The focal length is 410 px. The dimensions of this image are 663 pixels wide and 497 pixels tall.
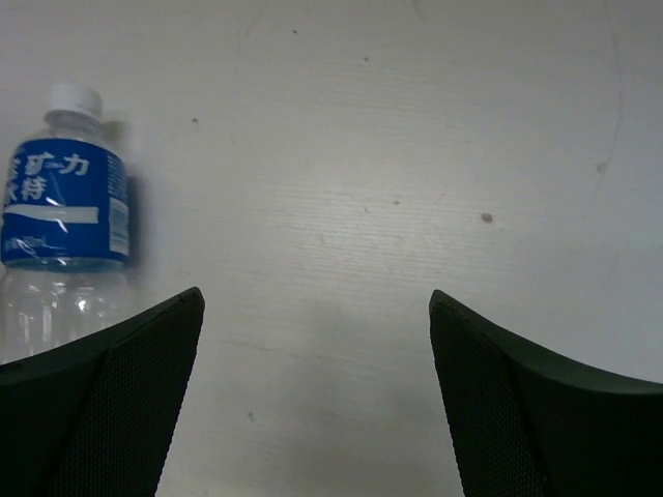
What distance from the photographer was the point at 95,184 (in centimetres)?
23.5

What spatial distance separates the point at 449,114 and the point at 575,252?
0.11m

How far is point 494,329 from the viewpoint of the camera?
0.346 ft

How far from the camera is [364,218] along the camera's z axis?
25.5 cm

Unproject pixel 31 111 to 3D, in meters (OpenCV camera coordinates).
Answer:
(-0.227, -0.108, 0.303)

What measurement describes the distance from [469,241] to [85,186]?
0.23 metres

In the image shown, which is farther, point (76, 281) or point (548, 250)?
point (76, 281)

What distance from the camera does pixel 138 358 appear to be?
0.335 feet

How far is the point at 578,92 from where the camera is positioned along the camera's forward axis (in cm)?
24.9

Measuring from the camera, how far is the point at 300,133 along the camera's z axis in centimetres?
27.0

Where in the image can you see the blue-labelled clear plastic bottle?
(64, 202)

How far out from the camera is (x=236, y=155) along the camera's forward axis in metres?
0.27

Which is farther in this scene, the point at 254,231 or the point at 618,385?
the point at 254,231

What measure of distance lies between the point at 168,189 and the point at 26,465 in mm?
232

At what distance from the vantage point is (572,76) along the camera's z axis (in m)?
0.25

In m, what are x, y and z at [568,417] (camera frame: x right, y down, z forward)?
(0.036, 0.025, 0.061)

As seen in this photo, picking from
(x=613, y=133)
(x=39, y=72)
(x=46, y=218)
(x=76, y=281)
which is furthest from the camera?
(x=39, y=72)

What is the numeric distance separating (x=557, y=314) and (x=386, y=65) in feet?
0.62
